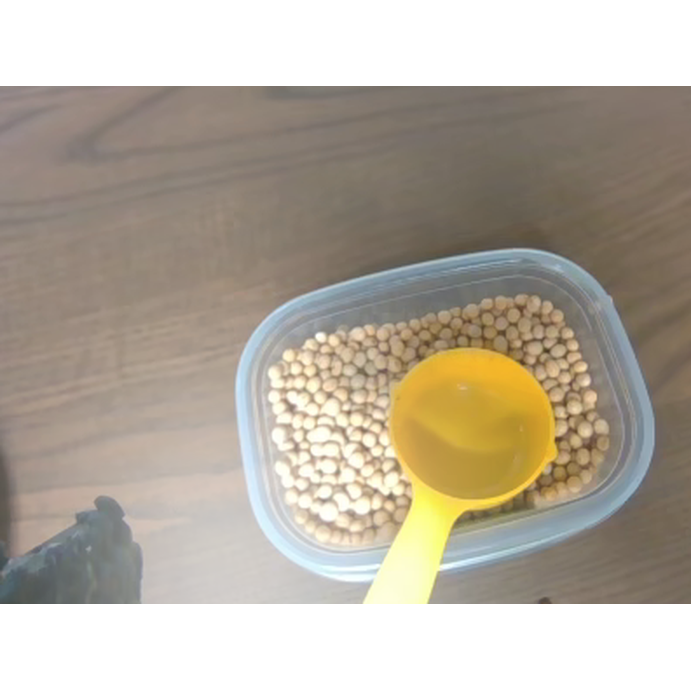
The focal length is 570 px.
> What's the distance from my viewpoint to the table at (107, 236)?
approximately 0.357 m
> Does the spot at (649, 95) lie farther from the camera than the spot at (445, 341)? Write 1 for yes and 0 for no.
1
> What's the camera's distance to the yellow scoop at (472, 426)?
approximately 0.229 m
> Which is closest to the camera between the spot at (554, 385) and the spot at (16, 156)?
the spot at (554, 385)
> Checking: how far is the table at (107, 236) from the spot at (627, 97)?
approximately 0.336 m
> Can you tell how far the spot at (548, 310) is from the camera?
approximately 0.249 m
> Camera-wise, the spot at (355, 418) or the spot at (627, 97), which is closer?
the spot at (355, 418)
